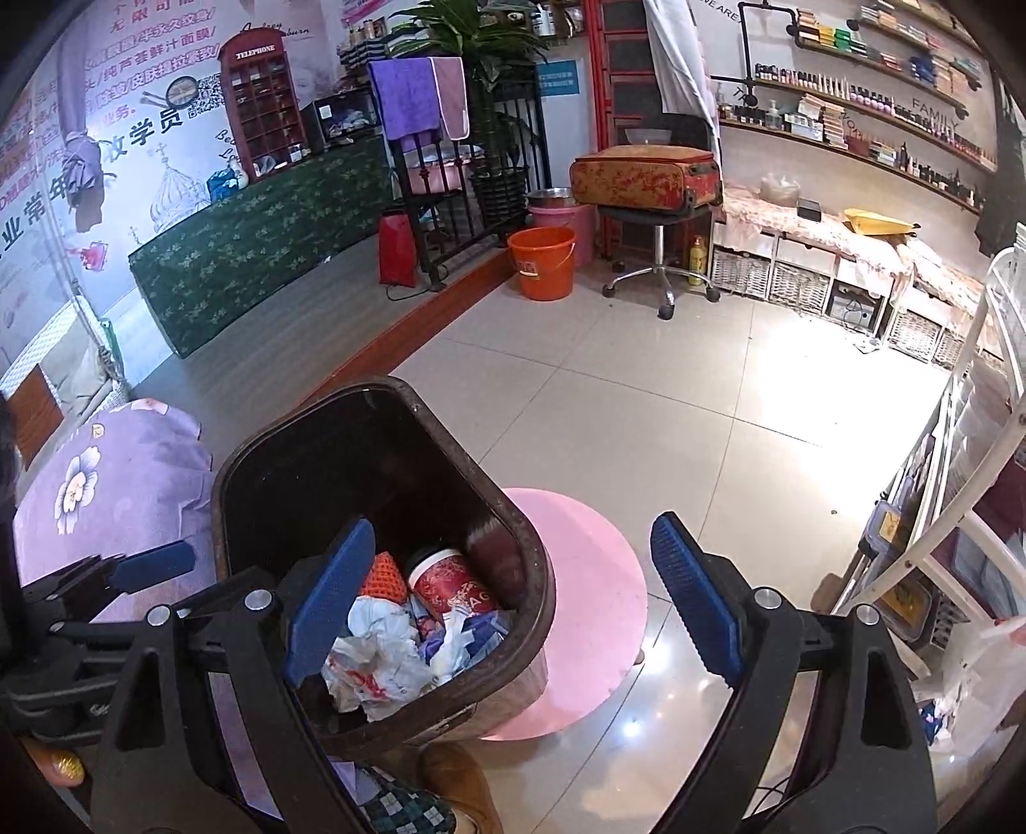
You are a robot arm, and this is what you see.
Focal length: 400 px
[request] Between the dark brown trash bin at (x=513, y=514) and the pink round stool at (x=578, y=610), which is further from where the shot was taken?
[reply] Looks like the pink round stool.
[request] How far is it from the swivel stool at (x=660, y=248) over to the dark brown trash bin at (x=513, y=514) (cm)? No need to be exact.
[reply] They're about 155 centimeters apart.
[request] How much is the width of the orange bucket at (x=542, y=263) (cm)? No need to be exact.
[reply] 26 centimeters, roughly.
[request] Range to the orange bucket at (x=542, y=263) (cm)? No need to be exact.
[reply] It's roughly 151 centimeters from the lens.
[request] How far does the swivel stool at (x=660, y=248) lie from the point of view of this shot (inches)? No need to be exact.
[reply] Roughly 57 inches from the viewpoint.
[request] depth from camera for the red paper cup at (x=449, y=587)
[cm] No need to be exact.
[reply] Maybe 42 centimeters.
